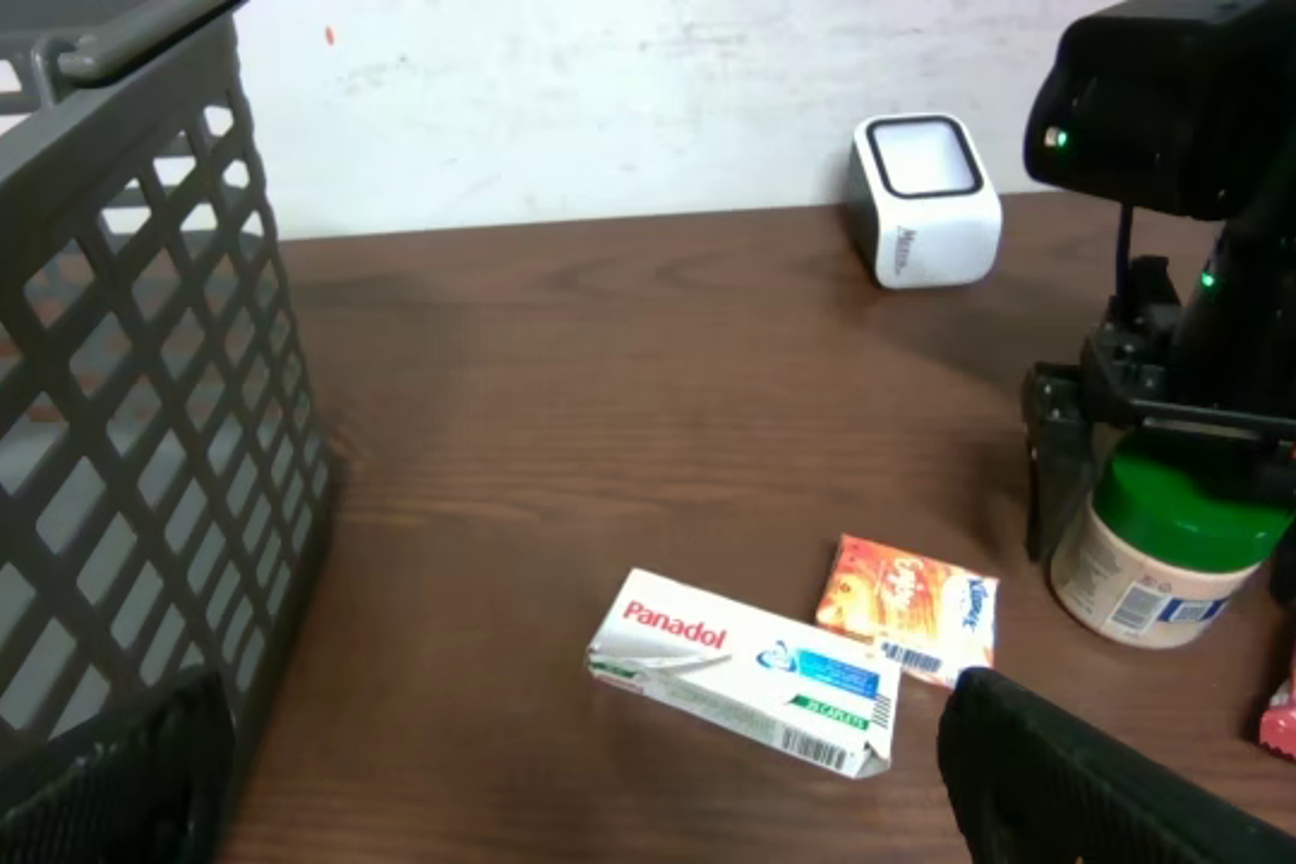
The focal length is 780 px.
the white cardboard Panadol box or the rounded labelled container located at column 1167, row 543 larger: The white cardboard Panadol box
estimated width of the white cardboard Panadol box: 5.2 cm
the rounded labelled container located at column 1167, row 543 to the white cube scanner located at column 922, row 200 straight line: 30.7 cm
